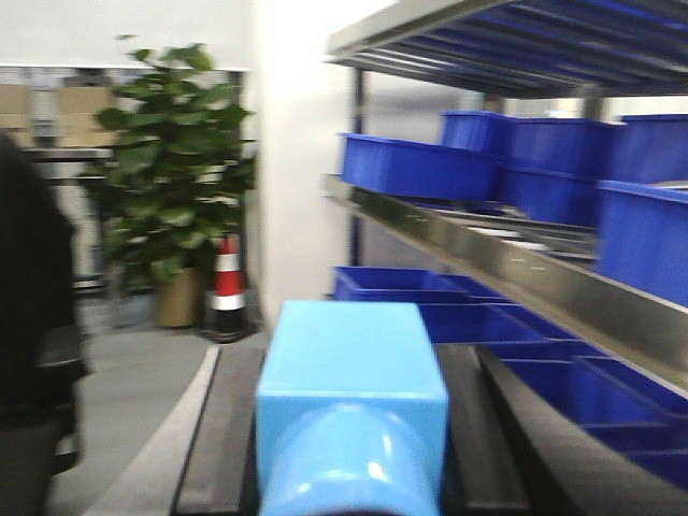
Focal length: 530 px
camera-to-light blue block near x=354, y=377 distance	0.09 m
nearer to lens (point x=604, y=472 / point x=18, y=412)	point x=604, y=472
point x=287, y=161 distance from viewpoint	2.33 m
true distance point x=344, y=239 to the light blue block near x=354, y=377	2.33 m
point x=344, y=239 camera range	2.42 m
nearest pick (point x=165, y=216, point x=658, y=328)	point x=658, y=328
